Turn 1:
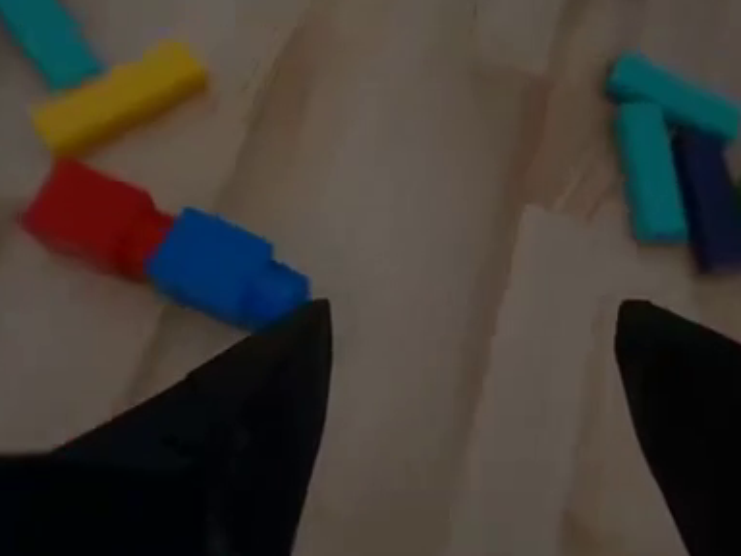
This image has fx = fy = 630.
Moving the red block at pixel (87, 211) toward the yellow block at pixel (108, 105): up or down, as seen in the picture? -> up
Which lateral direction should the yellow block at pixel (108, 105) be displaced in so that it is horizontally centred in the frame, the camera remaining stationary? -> right
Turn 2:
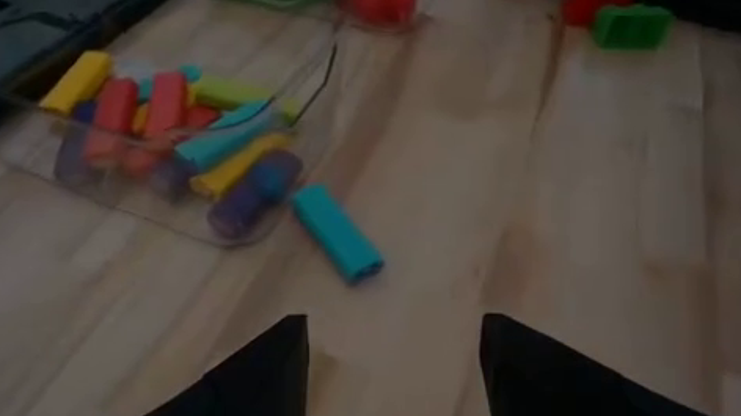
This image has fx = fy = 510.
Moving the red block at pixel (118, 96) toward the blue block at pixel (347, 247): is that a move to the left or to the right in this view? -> right
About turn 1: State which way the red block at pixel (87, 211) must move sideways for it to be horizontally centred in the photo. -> right
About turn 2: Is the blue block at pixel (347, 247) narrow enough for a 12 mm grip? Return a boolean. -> False
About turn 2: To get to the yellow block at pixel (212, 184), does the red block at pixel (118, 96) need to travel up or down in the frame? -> down
